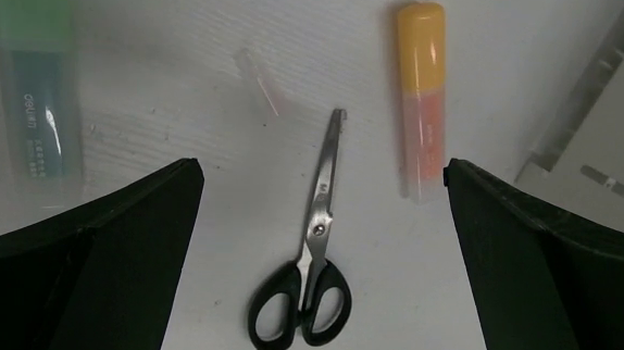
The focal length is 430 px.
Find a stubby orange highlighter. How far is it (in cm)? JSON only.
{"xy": [421, 98], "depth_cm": 21.9}
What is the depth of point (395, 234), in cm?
27.0
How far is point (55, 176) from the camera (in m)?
0.17
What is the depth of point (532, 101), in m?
0.27
